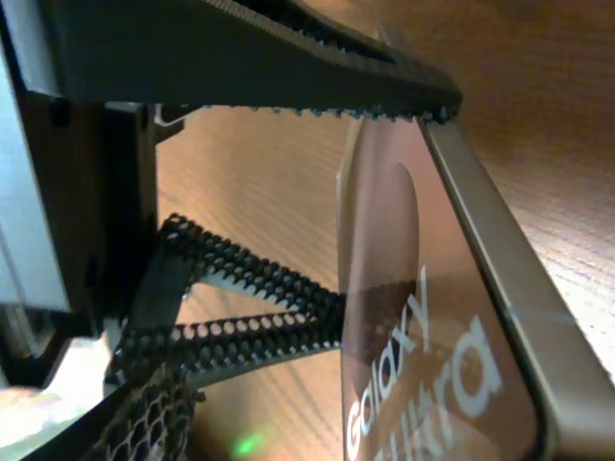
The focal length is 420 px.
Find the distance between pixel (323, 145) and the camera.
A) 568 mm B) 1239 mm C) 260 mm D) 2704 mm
C)
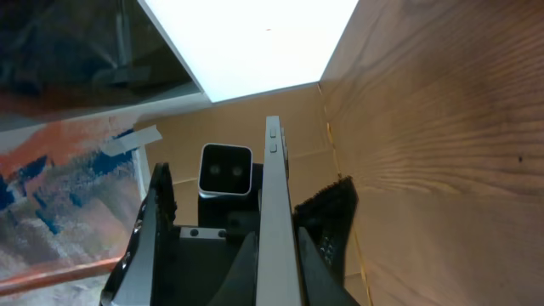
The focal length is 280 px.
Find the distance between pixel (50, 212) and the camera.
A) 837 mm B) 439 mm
A)
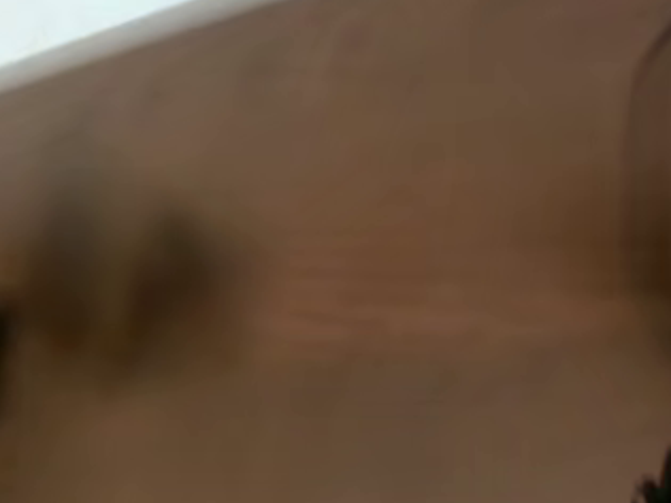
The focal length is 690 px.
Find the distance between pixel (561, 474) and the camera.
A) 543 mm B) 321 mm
B)
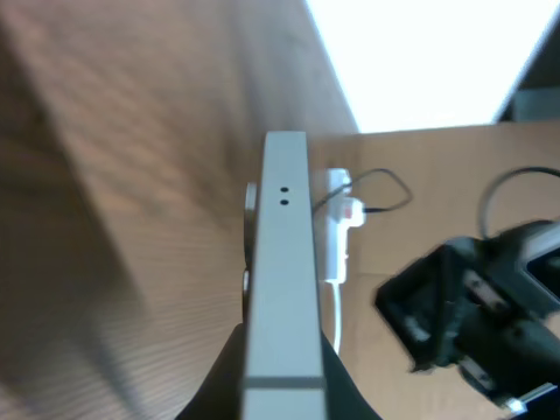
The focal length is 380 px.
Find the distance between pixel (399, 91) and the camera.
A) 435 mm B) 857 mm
B)
